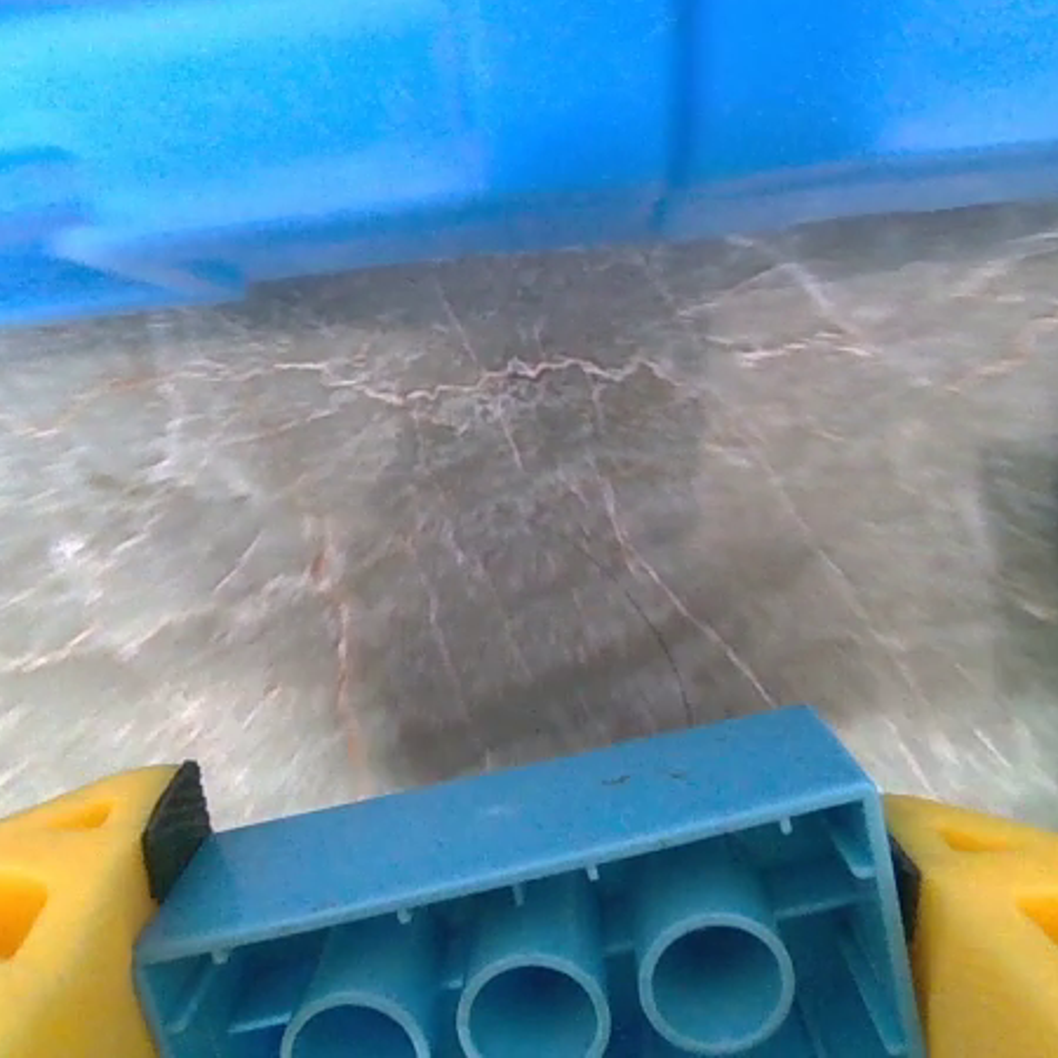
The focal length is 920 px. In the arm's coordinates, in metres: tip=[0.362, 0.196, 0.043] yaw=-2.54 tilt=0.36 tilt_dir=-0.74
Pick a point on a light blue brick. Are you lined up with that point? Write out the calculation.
Light blue brick: at (490, 835)
Spot straight below the gripper: (549, 831)
Error right in the image ≈ -0.004 m
Error up in the image ≈ 0.005 m
Image right, in the arm's axes = (cos(yaw), sin(yaw)) = (cos(-2.54), sin(-2.54)) = (-0.824, -0.566)
Image up, in the arm's axes = (-sin(yaw), cos(yaw)) = (0.566, -0.824)
Move = error right × image right + error up × image up = -0.004 × (-0.824, -0.566) + 0.005 × (0.566, -0.824) = (0.006, -0.002) m
Target = tip + move = (0.362, 0.196) + (0.006, -0.002) = (0.368, 0.194) m
Distance to move = √(0.006² + (-0.002)²) = 0.006 m
Lined up (within 0.02 m)? 0.006 < 0.02, so yes
